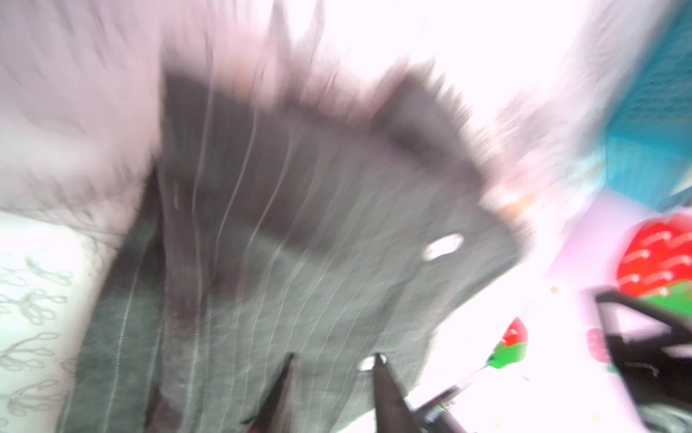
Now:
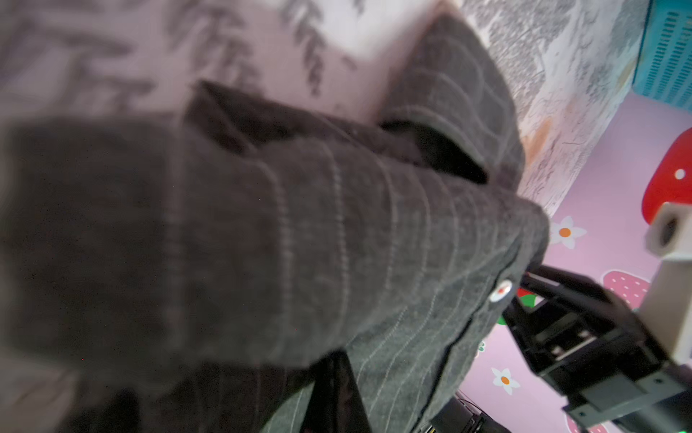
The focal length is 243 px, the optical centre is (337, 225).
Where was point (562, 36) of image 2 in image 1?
[540, 149]
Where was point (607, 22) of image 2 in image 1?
[570, 143]
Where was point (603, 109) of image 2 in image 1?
[581, 193]
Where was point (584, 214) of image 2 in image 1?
[574, 276]
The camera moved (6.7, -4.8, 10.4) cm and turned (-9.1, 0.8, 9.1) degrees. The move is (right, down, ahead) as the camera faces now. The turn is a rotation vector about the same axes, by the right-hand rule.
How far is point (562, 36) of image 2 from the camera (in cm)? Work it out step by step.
Match in image 1: (540, 149)
Lens distortion: small, but non-square pixels can throw off triangulation
Depth ≈ 13.3 cm
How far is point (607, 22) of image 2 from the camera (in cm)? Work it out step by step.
Match in image 1: (570, 143)
Lens distortion: small, but non-square pixels can throw off triangulation
Depth ≈ 16.9 cm
